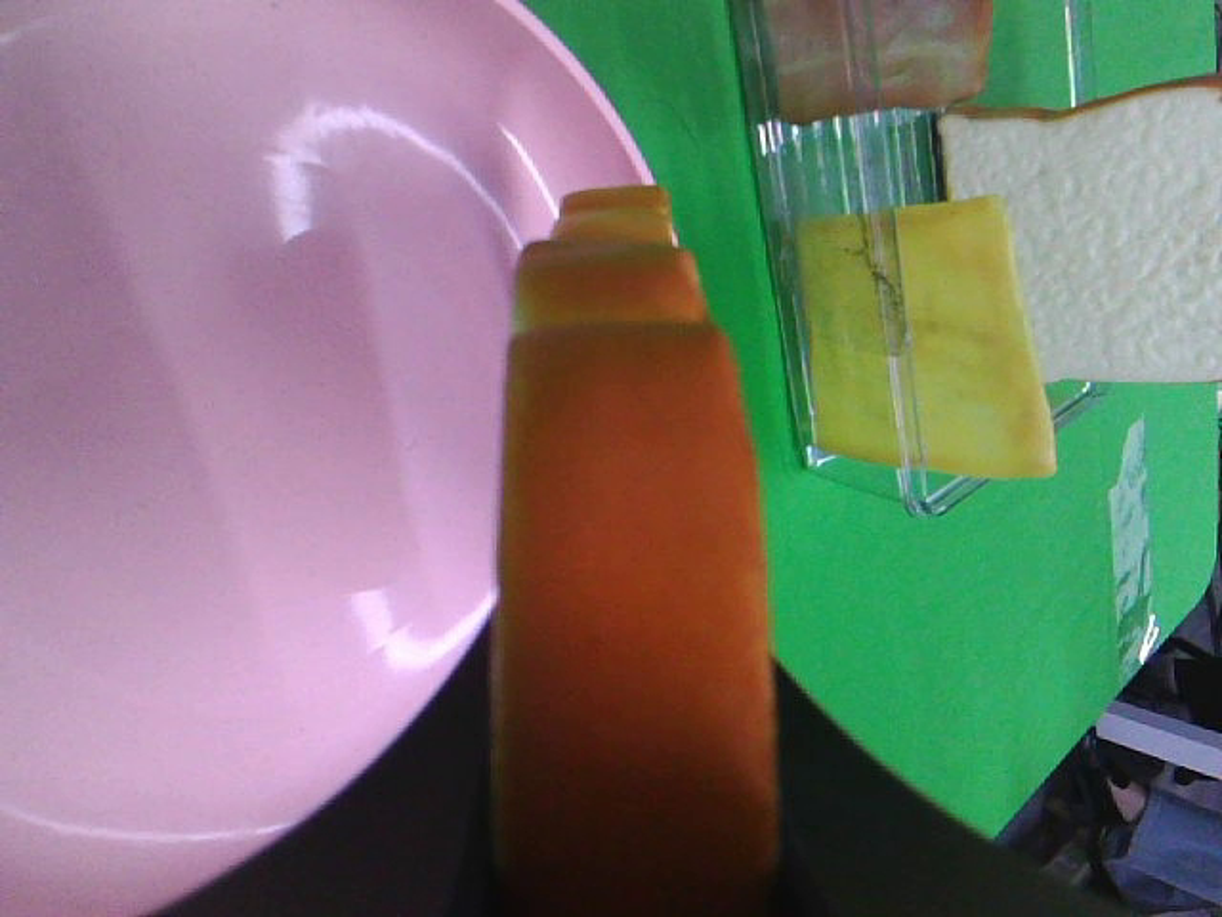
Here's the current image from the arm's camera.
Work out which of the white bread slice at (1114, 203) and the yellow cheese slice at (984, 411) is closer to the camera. the yellow cheese slice
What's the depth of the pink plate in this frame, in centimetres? 19.8 cm
